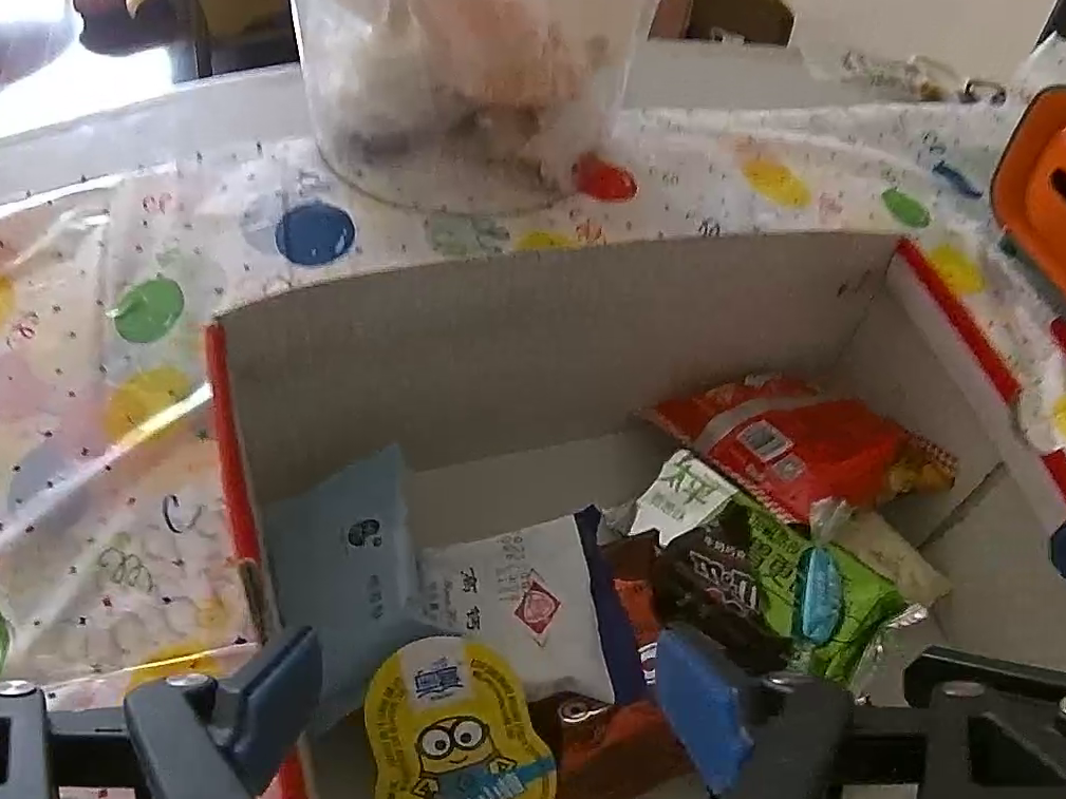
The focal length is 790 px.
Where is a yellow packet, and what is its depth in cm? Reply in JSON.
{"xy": [466, 778], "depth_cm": 21.7}
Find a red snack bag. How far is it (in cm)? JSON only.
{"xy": [795, 444], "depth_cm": 28.8}
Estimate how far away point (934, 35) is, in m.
0.78
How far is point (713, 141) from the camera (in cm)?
50.7
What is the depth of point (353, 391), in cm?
27.7
